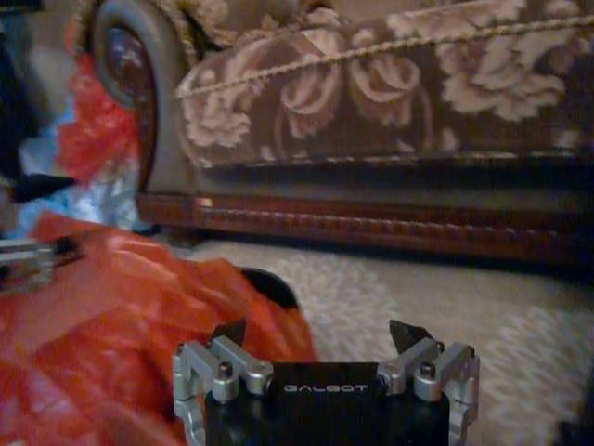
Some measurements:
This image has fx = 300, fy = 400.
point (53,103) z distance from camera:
76.0 in
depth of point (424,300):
29.4 in
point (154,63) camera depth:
33.2 in
